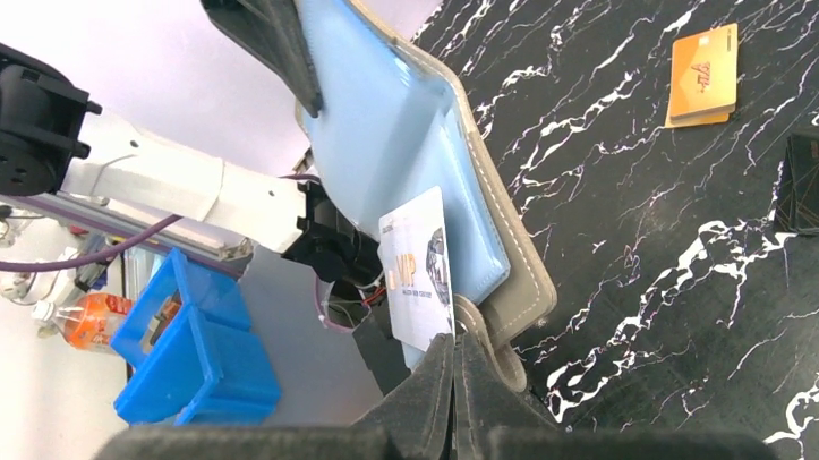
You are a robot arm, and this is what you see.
Can you confirm whether the gold card at (x=705, y=51) is narrower than 4.3 cm? Yes or no?
Answer: No
To bring the gold card at (x=705, y=51) to the white credit card at (x=415, y=260), should the robot move it toward the left or the right side of the image?
Answer: Left
Look at the white credit card at (x=415, y=260). Is the gold card at (x=705, y=51) farther from the camera than that, or closer?
Answer: Farther
which way does the white credit card at (x=415, y=260) move in the image to get to the gold card at (x=705, y=51), up or down?
Answer: Up
